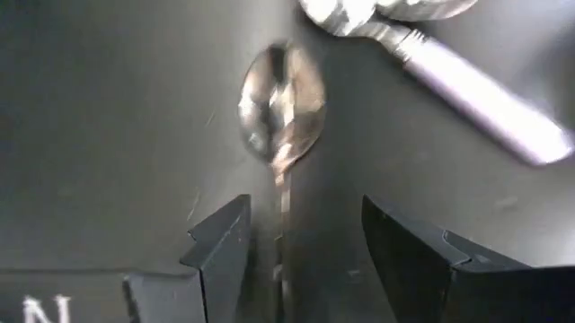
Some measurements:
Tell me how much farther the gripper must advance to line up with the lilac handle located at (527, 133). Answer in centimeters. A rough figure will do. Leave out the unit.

4

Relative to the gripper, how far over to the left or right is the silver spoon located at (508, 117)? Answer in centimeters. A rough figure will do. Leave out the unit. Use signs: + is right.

+10

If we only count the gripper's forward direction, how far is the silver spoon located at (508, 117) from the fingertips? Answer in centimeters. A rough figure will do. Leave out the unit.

4

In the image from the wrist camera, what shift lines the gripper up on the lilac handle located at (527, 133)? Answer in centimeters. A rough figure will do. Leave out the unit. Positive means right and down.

[+11, -2]

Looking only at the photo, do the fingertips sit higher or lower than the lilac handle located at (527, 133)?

lower

